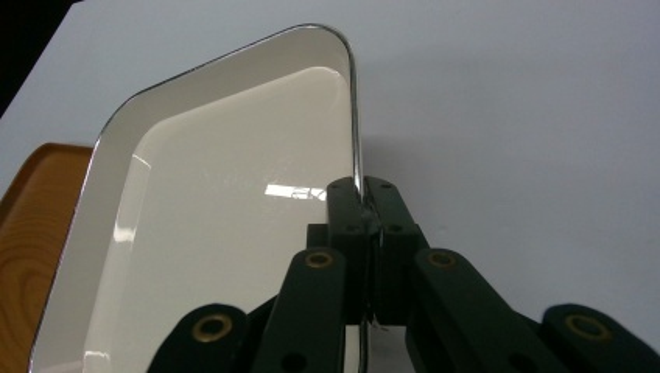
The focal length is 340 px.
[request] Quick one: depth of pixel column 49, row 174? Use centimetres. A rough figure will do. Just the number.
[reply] 33
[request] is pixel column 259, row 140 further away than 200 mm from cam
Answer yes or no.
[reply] No
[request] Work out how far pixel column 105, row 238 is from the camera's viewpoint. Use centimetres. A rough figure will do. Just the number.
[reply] 17
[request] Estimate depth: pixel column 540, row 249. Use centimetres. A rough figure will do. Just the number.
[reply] 13
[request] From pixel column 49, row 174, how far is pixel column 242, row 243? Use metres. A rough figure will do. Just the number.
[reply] 0.32
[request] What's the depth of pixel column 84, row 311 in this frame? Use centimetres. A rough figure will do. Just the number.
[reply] 16
